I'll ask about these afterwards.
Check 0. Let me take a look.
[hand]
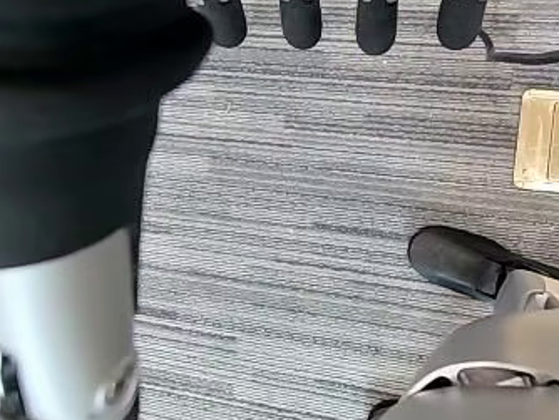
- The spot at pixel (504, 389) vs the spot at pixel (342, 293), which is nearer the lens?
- the spot at pixel (504, 389)
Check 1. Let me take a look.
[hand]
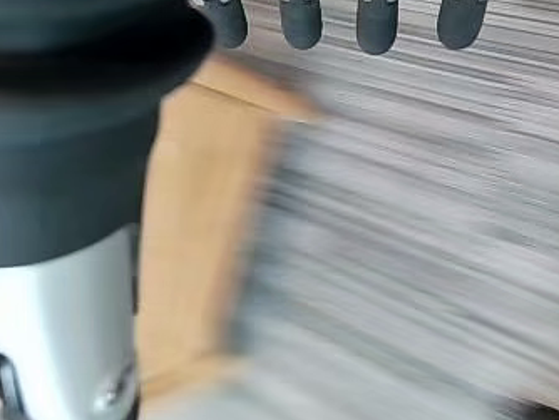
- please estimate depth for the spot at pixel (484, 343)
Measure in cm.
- 60.9 cm
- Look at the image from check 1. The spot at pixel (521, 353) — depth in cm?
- 58.7 cm
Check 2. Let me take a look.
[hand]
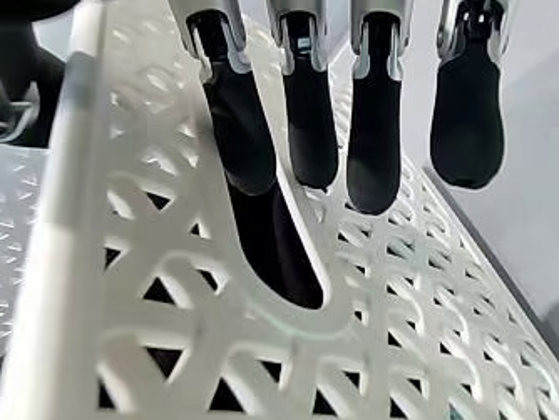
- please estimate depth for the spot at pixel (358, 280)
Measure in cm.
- 13.4 cm
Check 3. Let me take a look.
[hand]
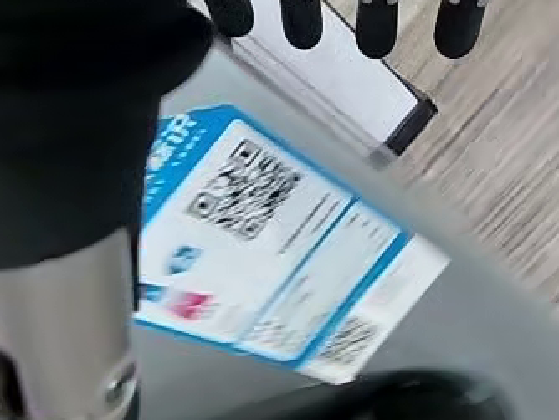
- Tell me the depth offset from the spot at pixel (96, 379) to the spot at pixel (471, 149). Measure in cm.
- 75.5 cm
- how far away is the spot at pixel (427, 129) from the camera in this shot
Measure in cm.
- 90.5 cm
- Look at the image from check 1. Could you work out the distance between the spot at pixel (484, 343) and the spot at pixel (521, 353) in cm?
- 4.1 cm
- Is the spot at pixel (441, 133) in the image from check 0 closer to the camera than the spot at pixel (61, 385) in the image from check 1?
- nope
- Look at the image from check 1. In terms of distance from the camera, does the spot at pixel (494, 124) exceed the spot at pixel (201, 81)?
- yep
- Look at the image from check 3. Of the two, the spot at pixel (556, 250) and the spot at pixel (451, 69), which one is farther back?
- the spot at pixel (451, 69)
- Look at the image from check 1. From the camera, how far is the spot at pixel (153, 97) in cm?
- 6.6 cm
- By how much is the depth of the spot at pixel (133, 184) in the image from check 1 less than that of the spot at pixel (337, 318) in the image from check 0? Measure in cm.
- 56.7 cm
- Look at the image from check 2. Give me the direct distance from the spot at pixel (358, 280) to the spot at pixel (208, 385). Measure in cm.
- 6.6 cm
